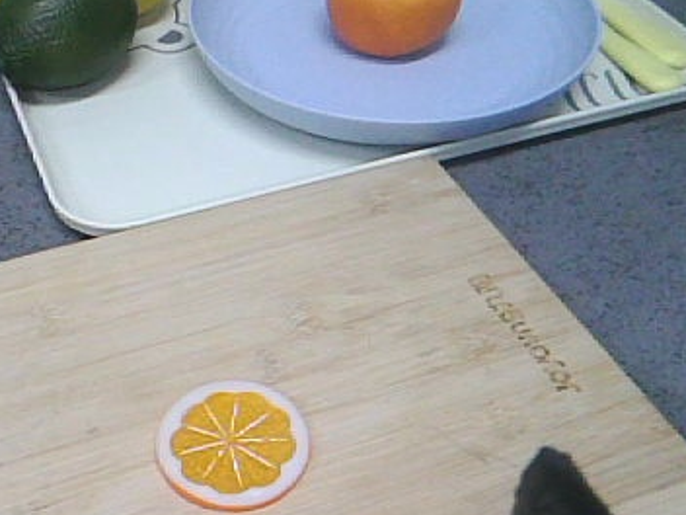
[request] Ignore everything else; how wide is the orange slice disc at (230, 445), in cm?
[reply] I'd estimate 5.6 centimetres.
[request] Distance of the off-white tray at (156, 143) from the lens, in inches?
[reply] Approximately 19.8 inches.
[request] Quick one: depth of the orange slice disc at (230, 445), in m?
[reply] The depth is 0.351 metres.
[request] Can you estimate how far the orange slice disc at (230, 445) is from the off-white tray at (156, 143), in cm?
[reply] It's about 21.3 centimetres.
